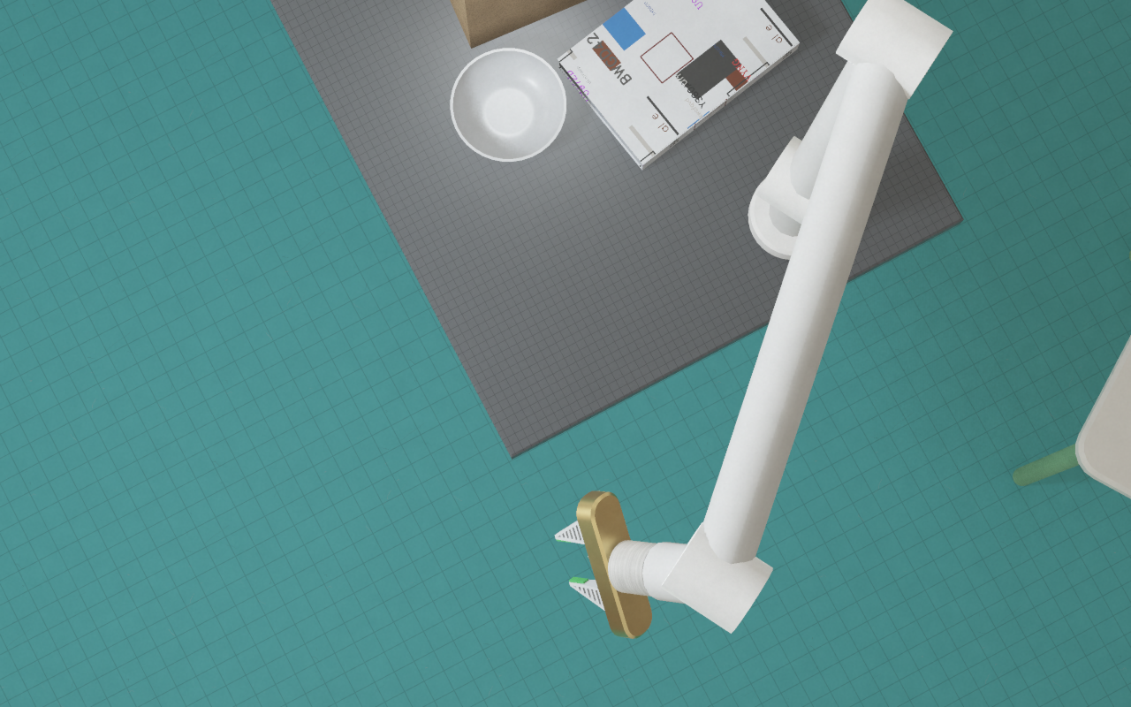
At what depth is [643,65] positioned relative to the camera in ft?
8.52

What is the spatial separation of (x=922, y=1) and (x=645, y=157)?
3.761 ft

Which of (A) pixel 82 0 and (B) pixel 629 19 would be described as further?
(A) pixel 82 0

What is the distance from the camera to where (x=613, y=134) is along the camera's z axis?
261.6 centimetres

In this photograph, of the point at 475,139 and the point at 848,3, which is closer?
the point at 475,139

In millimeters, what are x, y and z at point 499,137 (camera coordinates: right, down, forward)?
(-73, -240, 2612)

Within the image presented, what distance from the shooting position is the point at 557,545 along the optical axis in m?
3.47

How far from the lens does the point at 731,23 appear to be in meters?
2.60

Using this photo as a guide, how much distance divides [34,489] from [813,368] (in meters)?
1.65

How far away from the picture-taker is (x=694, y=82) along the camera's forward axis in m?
2.60

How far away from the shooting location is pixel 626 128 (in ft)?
8.49

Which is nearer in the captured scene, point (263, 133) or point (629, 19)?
point (629, 19)

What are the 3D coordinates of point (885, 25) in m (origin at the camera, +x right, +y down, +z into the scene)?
(0.291, -0.298, 2.136)

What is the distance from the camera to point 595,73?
102.23 inches

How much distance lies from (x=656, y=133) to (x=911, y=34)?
50.4cm

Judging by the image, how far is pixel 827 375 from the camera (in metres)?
3.51

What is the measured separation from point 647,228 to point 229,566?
3.736 ft
